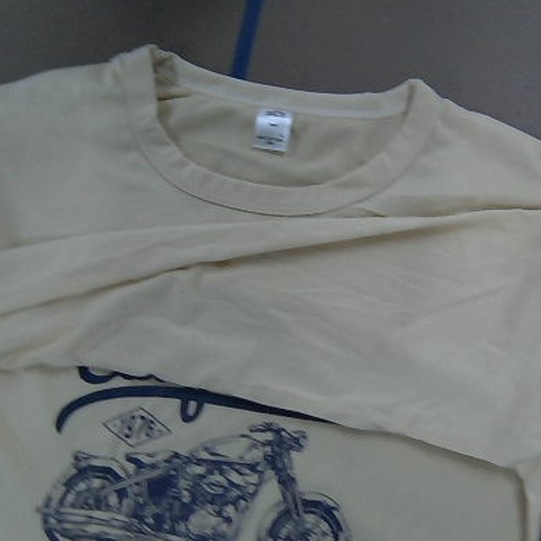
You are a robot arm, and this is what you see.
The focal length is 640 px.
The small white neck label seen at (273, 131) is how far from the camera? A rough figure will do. It's about 39 cm away.
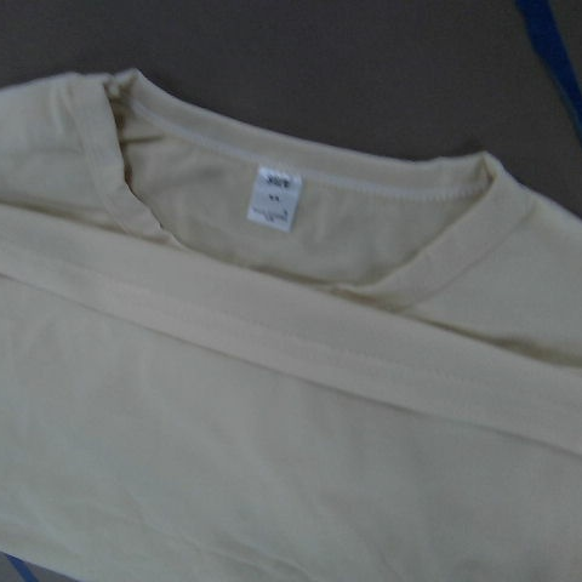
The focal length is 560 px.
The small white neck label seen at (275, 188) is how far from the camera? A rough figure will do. It's about 25 cm away.
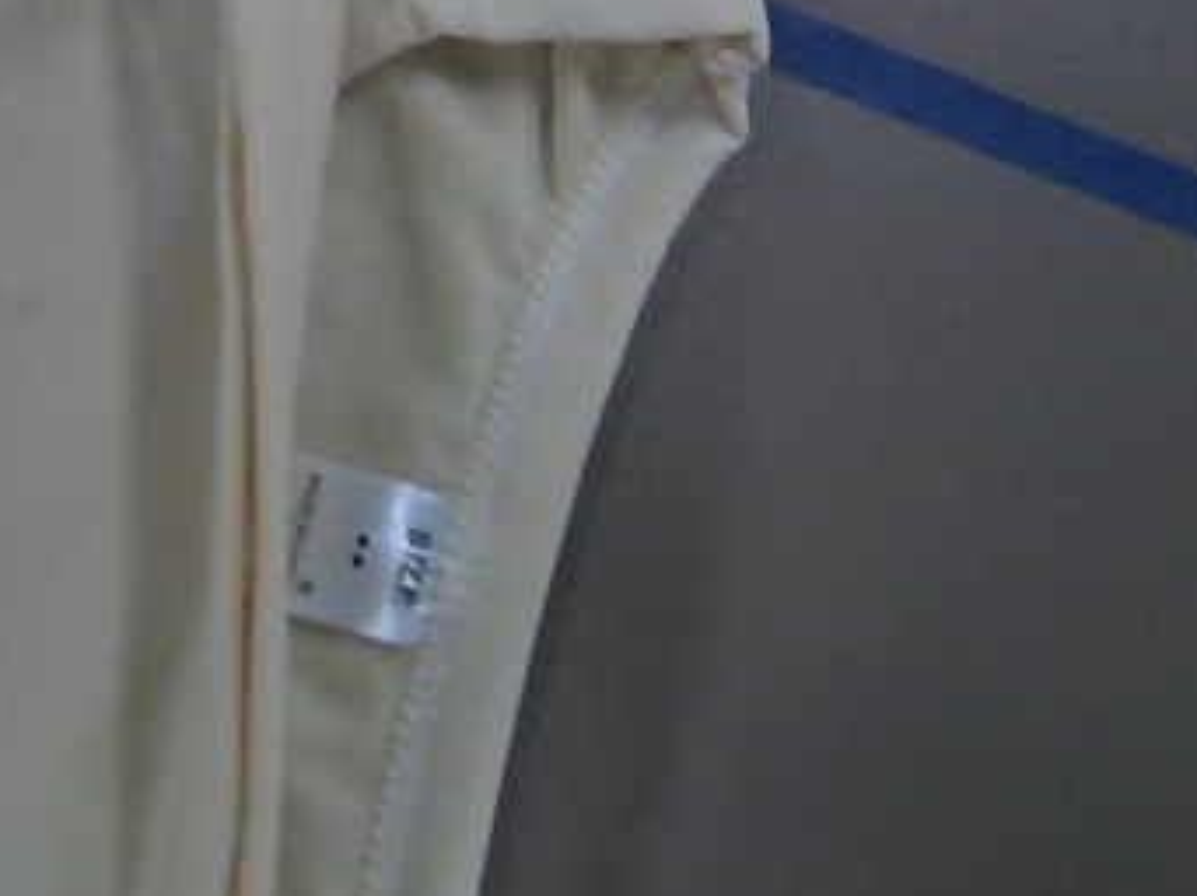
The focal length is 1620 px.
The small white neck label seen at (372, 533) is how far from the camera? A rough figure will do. It's about 21 cm away.
